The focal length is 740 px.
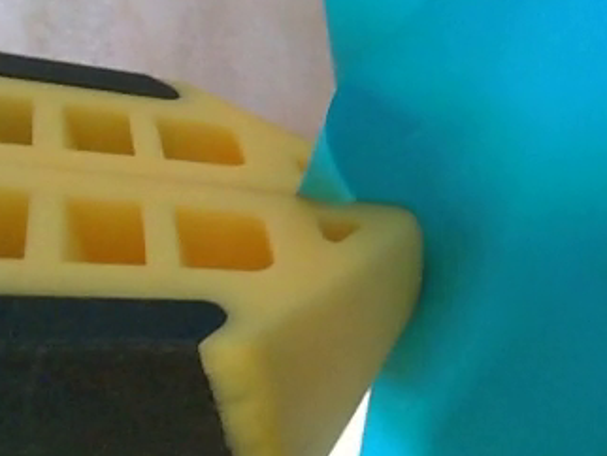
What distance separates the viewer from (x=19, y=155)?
0.258 ft

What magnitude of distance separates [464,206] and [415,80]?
0.017 metres

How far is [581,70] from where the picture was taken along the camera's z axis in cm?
7.7

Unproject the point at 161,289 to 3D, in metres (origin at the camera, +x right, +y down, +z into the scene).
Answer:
(-0.013, 0.006, 0.067)

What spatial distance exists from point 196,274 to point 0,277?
0.017 m

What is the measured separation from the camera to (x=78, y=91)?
93 millimetres

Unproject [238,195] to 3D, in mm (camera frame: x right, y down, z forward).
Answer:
(-7, -4, 84)

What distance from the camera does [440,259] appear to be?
9.4cm

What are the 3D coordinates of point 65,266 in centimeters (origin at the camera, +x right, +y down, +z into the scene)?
(-2.1, 0.3, 6.7)

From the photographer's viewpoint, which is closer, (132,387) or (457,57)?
(132,387)

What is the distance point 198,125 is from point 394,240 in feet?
0.095

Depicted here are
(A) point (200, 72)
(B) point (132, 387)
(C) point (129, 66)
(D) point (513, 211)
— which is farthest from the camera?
(C) point (129, 66)

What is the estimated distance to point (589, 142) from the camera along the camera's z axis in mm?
77

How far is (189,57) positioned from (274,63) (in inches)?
1.06

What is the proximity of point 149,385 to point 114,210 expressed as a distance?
0.068 feet

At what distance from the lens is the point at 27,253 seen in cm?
6.7

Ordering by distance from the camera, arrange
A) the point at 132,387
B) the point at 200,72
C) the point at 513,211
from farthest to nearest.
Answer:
the point at 200,72, the point at 513,211, the point at 132,387

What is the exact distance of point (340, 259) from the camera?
80 millimetres

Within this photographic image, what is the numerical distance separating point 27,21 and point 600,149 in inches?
6.85

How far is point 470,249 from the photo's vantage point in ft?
0.295

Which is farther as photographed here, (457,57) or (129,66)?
(129,66)

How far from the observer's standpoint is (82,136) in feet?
0.299
